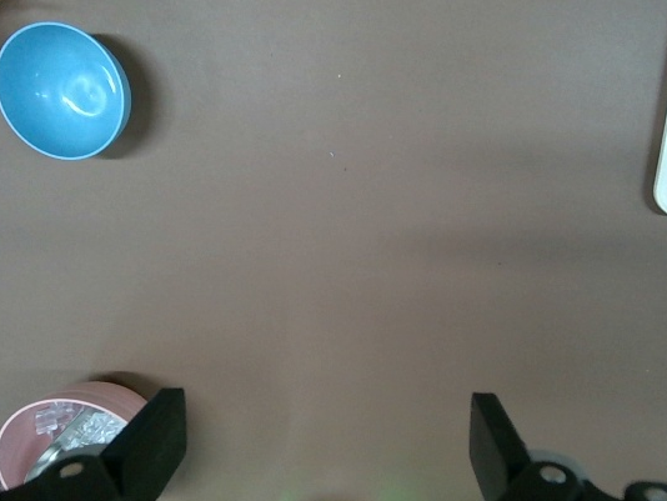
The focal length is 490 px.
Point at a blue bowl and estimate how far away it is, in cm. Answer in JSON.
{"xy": [63, 91], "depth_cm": 52.9}
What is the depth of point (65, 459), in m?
0.109
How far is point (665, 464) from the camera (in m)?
0.651
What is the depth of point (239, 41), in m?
0.526
